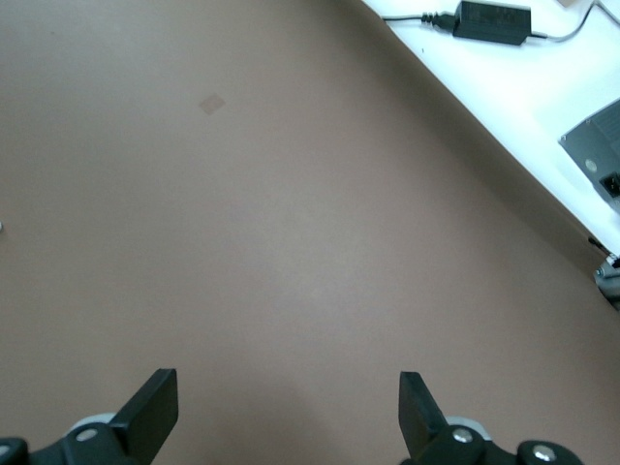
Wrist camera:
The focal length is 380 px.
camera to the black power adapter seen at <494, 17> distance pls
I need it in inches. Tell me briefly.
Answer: 21.1 inches.
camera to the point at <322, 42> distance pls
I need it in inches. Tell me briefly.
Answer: 21.1 inches.
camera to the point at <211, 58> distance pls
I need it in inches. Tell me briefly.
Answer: 20.6 inches.
